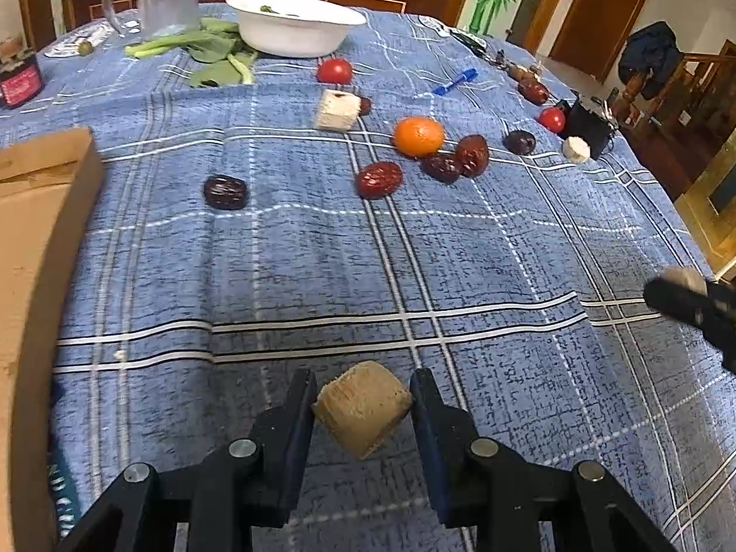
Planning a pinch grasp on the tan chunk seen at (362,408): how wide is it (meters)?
0.026 m.
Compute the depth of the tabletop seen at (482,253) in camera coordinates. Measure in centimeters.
20.7 cm.
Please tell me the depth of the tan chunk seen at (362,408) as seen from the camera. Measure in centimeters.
9.7 cm.
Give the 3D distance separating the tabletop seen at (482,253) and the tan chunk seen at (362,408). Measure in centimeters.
14.1 cm.
